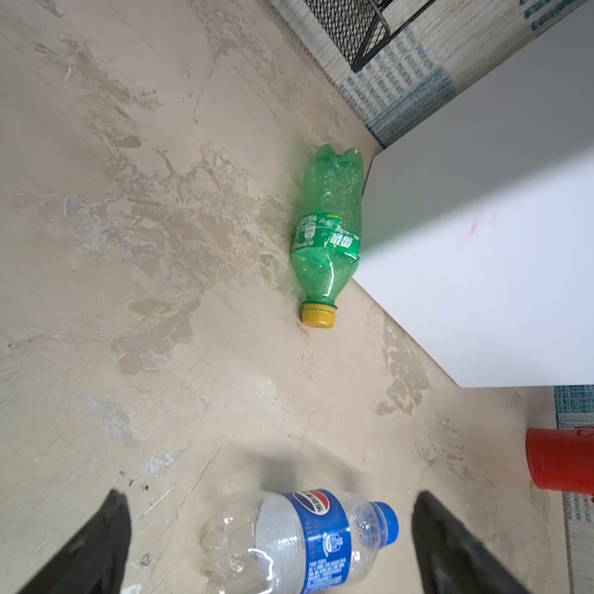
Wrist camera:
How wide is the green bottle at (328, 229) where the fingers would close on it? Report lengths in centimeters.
Around 5.9 centimeters, I'd say.
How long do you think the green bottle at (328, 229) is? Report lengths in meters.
Around 0.150 meters, longest side.
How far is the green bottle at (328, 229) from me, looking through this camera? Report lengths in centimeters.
31.1 centimeters or so.
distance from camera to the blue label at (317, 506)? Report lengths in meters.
About 0.241 meters.
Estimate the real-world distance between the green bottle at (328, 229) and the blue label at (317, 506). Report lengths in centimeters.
Just about 20.4 centimeters.
